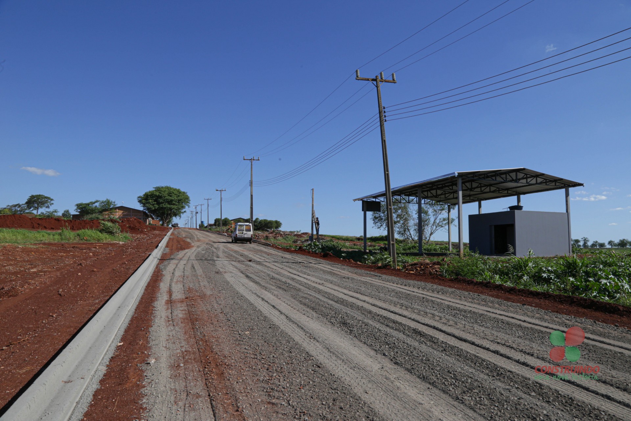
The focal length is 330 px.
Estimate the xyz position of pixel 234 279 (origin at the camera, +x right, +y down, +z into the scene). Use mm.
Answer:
(-2617, 2225, 10523)

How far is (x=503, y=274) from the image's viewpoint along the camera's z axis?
1143 cm

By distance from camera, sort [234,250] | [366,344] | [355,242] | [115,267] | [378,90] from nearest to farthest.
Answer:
1. [366,344]
2. [115,267]
3. [378,90]
4. [234,250]
5. [355,242]

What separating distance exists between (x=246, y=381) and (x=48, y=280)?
347 inches

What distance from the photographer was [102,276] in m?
9.99

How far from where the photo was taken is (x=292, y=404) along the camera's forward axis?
3.03 meters

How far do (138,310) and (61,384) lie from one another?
3321mm

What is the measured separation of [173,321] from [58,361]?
217cm

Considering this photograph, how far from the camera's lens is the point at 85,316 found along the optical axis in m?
5.80

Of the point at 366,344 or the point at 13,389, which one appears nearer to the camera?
the point at 13,389

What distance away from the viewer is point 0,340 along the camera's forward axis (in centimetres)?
459

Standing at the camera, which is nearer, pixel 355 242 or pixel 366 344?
pixel 366 344

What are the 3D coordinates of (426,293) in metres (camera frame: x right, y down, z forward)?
(2.94, 2.20, 8.66)

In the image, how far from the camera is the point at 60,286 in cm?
838

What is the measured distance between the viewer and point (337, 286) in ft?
30.9

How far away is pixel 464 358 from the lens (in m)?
4.11

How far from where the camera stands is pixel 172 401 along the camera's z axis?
3080mm

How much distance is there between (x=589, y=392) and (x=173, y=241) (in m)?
32.3

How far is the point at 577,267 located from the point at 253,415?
11129 millimetres

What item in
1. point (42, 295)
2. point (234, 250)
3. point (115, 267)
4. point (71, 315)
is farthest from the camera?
point (234, 250)

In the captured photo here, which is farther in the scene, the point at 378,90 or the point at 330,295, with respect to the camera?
the point at 378,90

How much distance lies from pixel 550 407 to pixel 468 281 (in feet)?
27.6

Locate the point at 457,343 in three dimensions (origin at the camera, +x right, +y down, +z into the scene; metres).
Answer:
(2.05, 1.90, 4.68)
